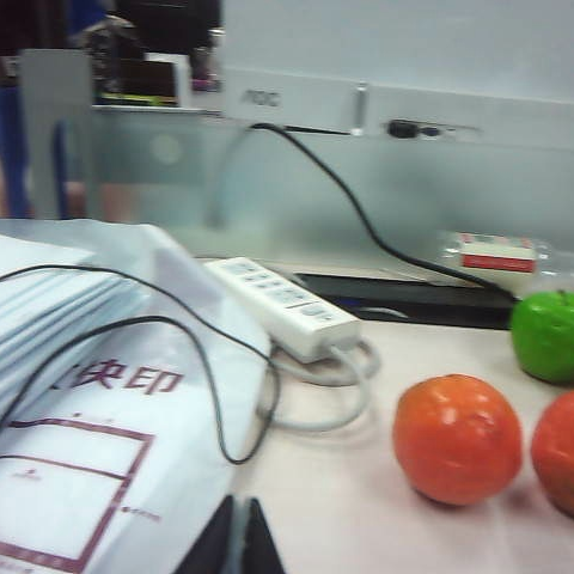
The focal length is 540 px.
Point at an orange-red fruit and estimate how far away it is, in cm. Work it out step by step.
Position in the image: (457, 445)
Endpoints: (456, 374), (456, 504)
Size in pixels = 504 - 374 = 130 px
Physical size ≈ 7.4 cm
Distance = focal length * physical size / size in pixels = 540 * 7.4 / 130 = 30.7 cm
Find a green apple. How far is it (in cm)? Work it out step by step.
Position in the image: (561, 329)
Endpoints: (560, 291), (560, 383)
Size in pixels = 383 - 291 = 92 px
Physical size ≈ 7.9 cm
Distance = focal length * physical size / size in pixels = 540 * 7.9 / 92 = 46.4 cm
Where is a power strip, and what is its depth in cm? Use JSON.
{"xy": [309, 325], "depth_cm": 45.1}
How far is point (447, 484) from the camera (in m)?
0.309
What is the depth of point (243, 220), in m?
0.685
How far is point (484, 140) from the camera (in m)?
0.766
